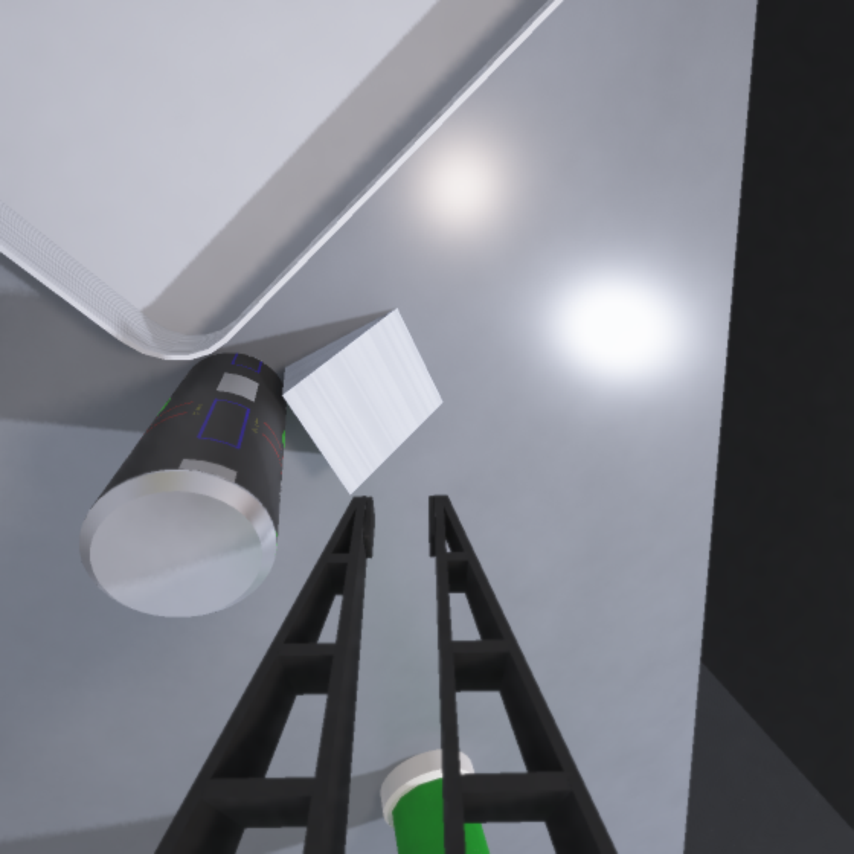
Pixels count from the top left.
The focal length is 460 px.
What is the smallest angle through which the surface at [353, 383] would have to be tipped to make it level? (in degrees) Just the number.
33
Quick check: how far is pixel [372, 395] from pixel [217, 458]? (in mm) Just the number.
116
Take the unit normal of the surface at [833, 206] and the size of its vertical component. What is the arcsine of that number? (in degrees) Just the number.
0
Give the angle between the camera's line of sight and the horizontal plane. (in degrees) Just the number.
62
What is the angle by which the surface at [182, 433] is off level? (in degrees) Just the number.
90
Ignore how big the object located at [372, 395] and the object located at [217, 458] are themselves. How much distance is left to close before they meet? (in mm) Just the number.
5
